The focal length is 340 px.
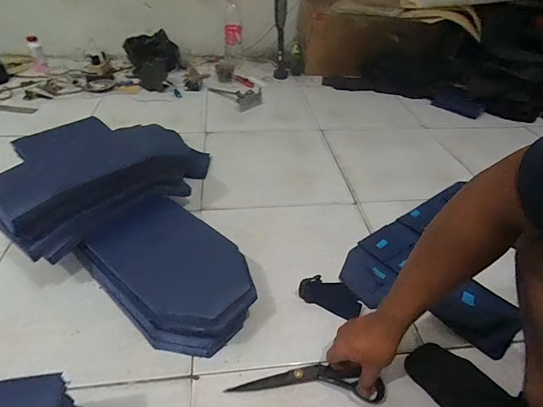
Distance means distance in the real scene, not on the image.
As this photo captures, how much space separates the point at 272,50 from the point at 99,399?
171.3 cm

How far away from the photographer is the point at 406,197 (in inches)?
37.62

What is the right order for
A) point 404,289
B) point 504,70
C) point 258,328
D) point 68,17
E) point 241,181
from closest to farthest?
point 404,289
point 258,328
point 241,181
point 504,70
point 68,17

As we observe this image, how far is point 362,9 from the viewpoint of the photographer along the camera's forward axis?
124.8 cm

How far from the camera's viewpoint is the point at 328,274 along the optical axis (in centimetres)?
70.1

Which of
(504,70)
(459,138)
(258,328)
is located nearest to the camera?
(258,328)

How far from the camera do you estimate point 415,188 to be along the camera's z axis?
994 millimetres

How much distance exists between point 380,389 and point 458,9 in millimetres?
1595

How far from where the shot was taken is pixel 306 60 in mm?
1694

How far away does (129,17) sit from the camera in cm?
158.1

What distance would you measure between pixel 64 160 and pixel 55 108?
0.710m

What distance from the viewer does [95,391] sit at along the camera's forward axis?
50.7 cm

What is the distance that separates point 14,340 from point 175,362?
0.271 metres

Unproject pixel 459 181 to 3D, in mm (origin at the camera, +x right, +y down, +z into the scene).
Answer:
(550, -65, 993)

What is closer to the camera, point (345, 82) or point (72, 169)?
point (72, 169)

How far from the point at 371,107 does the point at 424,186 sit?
0.509m

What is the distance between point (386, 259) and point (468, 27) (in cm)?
133.0

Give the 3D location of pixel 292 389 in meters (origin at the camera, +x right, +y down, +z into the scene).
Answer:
(0.034, 0.294, 0.535)

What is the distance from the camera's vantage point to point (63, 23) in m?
1.588

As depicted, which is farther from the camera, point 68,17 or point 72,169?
point 68,17

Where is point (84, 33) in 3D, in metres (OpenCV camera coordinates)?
(-0.898, -0.817, 1.632)

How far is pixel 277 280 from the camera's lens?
0.688m

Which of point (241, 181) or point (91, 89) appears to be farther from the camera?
point (91, 89)
